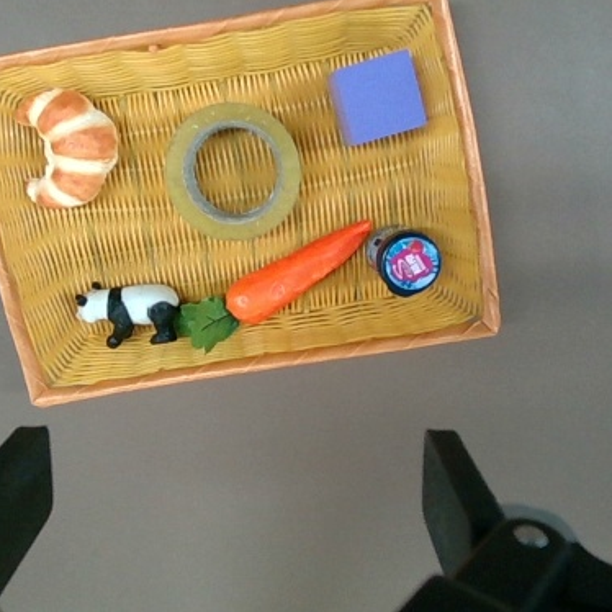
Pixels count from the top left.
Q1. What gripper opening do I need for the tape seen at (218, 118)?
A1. 4.2 inches.

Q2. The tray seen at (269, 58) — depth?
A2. 20.9 inches.

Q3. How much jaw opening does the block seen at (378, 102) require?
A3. 2.6 inches.

